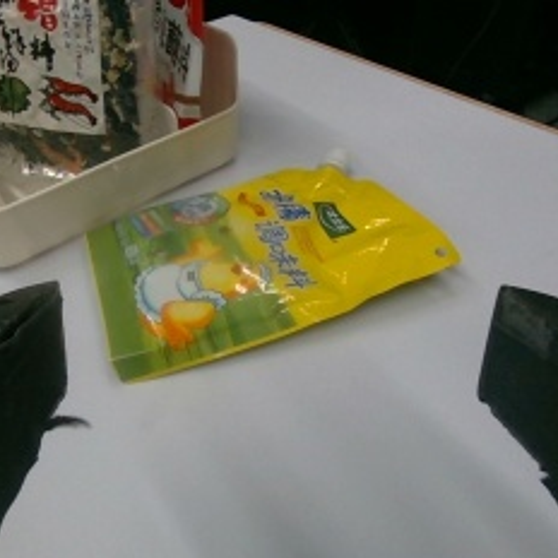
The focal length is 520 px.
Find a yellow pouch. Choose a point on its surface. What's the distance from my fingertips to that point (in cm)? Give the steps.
Where the fingertips would meet: at (261, 318), depth ≈ 11.2 cm
Yellow pouch: at (263, 258), depth ≈ 30.9 cm
Ahead = object depth - fingertip depth = 30.9 - 11.2 = 19.7 cm
Right of the fingertips ≈ 1.6 cm
Down from the fingertips ≈ -2.4 cm
Distance = √(ahead² + right² + down²) = √(19.7² + 1.6² + (-2.4)²) = 19.9 cm
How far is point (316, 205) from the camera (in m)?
0.346
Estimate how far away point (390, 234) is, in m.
0.316
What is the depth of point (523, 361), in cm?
8.0
